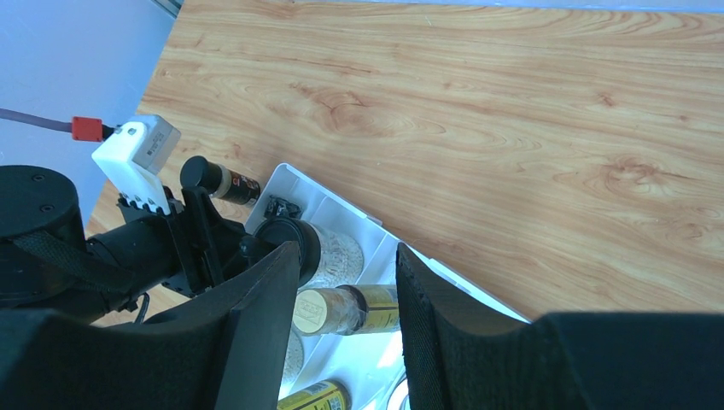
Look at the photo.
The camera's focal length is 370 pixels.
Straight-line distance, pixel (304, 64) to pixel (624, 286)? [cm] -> 44 cm
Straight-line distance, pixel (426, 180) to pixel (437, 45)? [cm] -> 16 cm
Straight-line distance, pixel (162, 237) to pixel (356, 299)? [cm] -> 16 cm
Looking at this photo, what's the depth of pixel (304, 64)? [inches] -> 20 in
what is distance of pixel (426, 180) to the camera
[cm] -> 39 cm
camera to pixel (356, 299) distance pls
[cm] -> 27 cm
